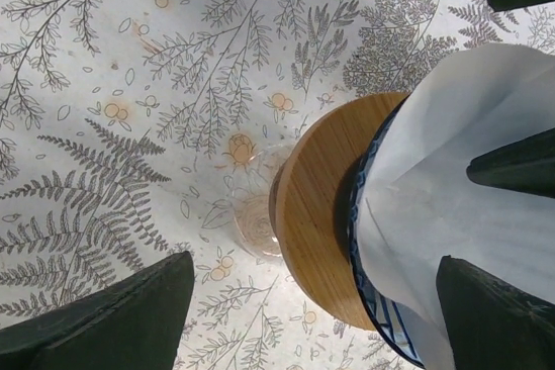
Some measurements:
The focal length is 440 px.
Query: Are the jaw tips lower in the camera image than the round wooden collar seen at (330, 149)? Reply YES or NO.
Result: YES
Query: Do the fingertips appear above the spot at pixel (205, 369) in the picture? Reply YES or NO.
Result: YES
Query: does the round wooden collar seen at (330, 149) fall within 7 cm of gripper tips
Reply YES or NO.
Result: YES
